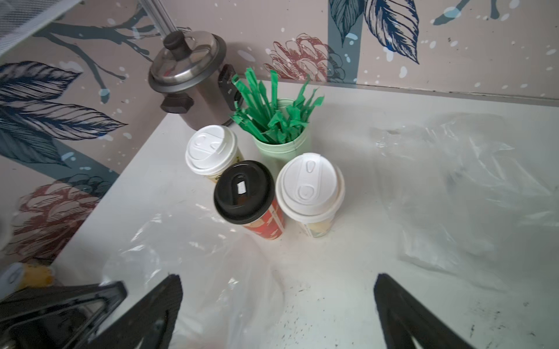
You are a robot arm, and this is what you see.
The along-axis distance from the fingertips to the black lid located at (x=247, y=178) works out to 17.5 centimetres.
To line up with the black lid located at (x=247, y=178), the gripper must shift left.
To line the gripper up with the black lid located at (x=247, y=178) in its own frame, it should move 4.4 centimetres to the left and 4.0 centimetres down.
